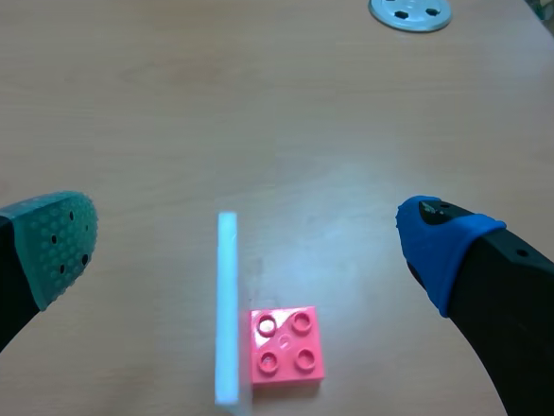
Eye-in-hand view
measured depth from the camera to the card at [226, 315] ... 9.9 centimetres
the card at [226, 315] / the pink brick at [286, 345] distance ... 8.6 centimetres
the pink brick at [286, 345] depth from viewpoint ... 17.5 centimetres
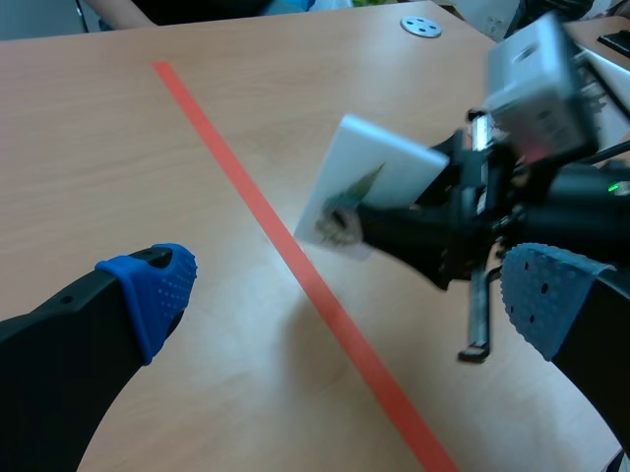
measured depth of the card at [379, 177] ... 21.5 centimetres
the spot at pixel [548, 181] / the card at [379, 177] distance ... 8.3 centimetres
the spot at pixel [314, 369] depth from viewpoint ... 27.9 centimetres
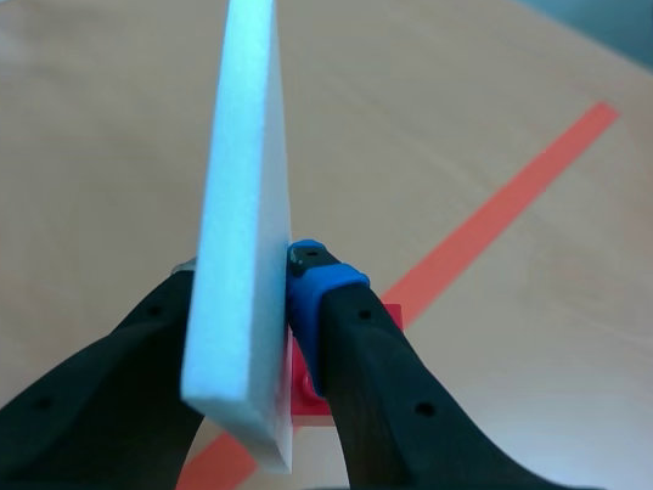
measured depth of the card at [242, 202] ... 7.0 centimetres
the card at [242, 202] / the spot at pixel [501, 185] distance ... 28.0 centimetres
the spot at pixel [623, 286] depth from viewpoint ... 28.3 centimetres
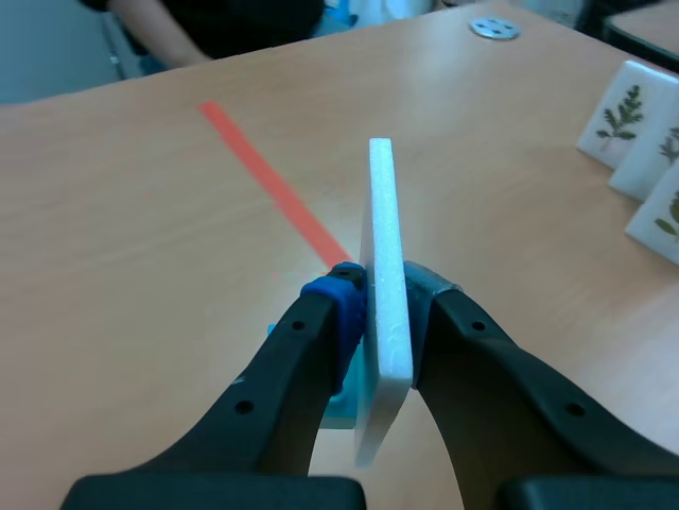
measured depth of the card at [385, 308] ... 8.1 centimetres
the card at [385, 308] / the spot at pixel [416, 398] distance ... 19.2 centimetres
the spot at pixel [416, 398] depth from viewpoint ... 25.4 centimetres
